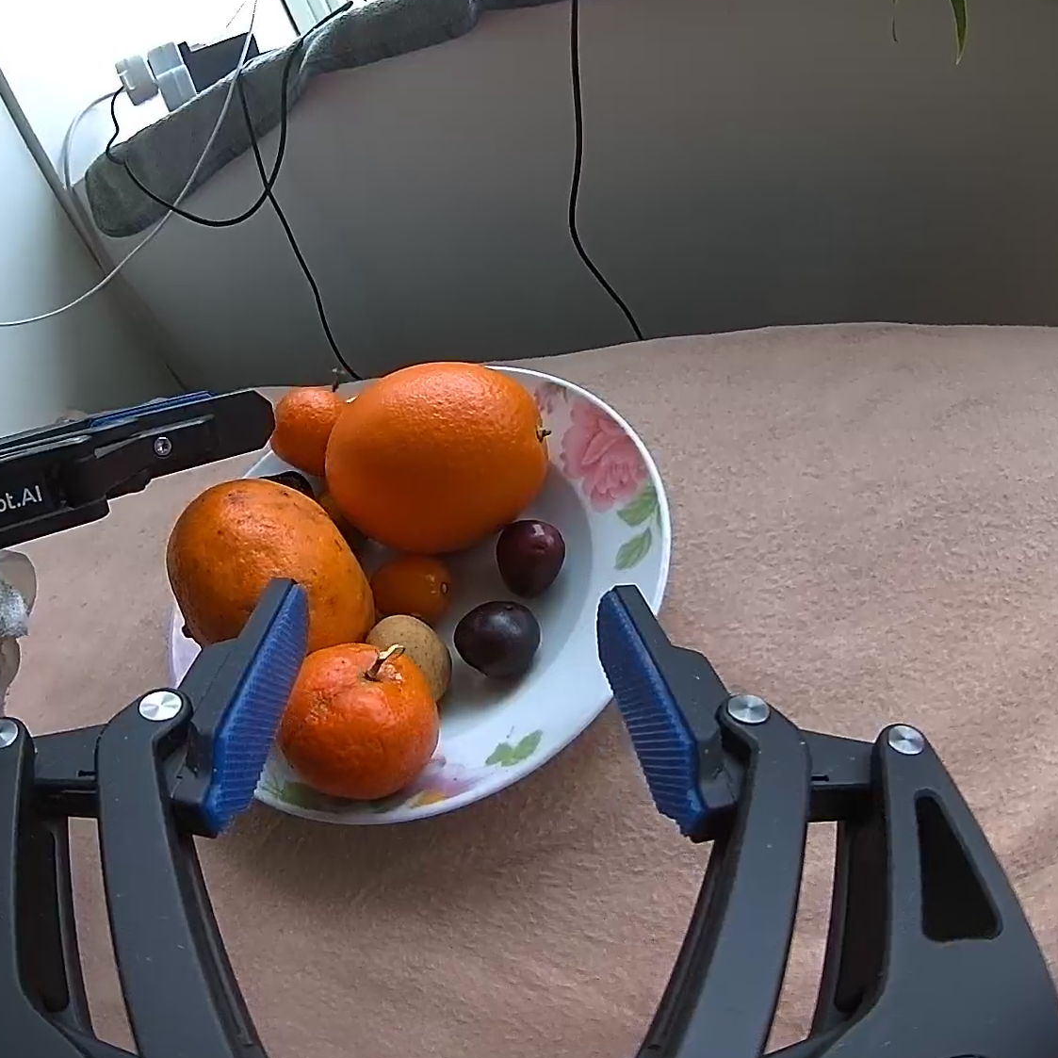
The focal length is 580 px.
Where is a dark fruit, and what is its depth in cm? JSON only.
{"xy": [494, 639], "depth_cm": 15.6}
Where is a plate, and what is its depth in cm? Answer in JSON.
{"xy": [604, 494], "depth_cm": 18.0}
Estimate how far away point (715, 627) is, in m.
0.155
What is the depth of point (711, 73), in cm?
26.3
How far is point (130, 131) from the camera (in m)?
0.459
